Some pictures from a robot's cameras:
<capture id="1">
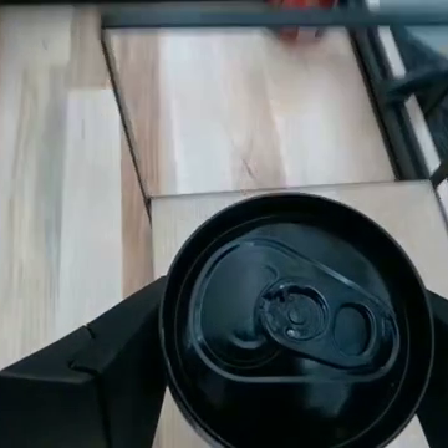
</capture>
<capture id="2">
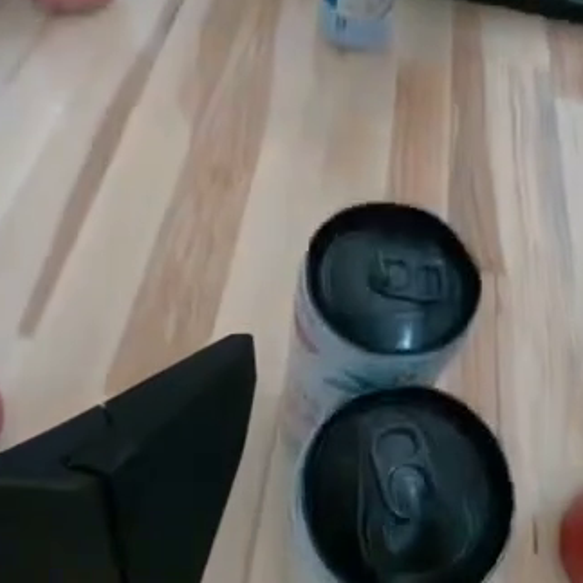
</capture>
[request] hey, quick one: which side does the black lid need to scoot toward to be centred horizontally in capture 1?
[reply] Left
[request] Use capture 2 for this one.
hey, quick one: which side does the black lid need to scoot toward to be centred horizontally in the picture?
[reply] Left
